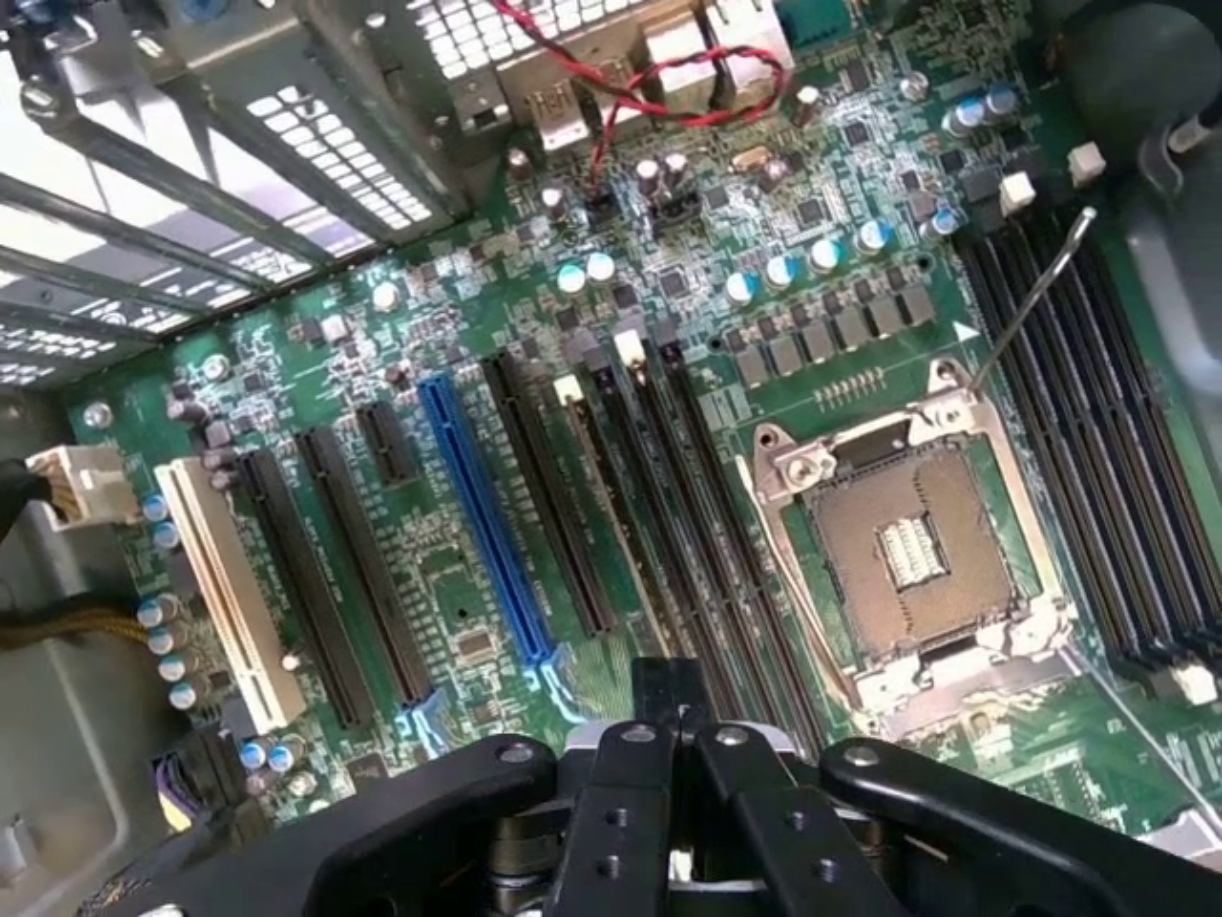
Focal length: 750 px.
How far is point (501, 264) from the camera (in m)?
0.229
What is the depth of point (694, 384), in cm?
22.8
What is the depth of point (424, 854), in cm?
9.0
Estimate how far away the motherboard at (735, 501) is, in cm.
22.7
